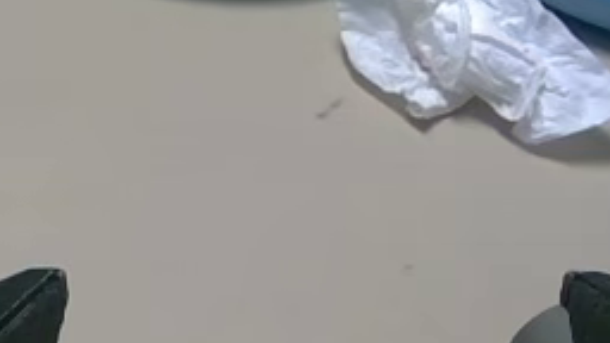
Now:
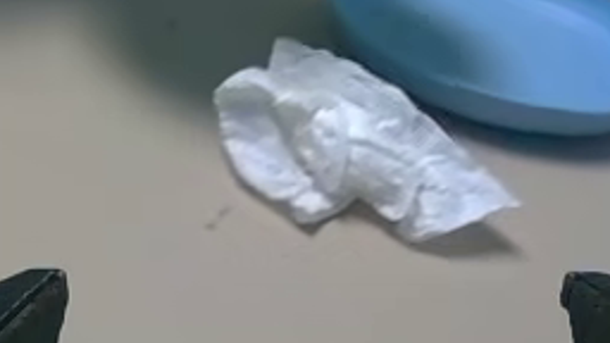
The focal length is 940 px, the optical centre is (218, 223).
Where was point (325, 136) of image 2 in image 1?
[445, 31]
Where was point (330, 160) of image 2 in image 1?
[448, 56]
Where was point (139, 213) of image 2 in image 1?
[251, 98]
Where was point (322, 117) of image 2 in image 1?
[444, 11]
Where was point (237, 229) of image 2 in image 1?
[348, 121]
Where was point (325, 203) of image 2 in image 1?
[440, 100]
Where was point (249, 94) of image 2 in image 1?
out of view
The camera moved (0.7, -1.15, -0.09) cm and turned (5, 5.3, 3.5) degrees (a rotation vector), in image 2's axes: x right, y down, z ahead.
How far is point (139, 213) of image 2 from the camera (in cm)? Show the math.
In image 1: (251, 98)
Lens distortion: small
Without the rotation = (251, 98) rotated by (-5, -5.3, -3.5) degrees = (159, 182)
Parallax in y = 182 − 213 = -31 px
Pixels from centre = 182 − 223 = -41 px
Depth = (focal length × move down − pixels from centre × move ahead) ÷ parallax = (940 × (-1.15) − (-41) × (-0.09)) ÷ (-31) = (-1081 − 3.69) ÷ (-31) = -1084.69 ÷ (-31) = 35.0 cm
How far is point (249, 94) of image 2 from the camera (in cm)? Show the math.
In image 1: out of view, so can't triangulate
Depth by eye ≈ 36.4 cm
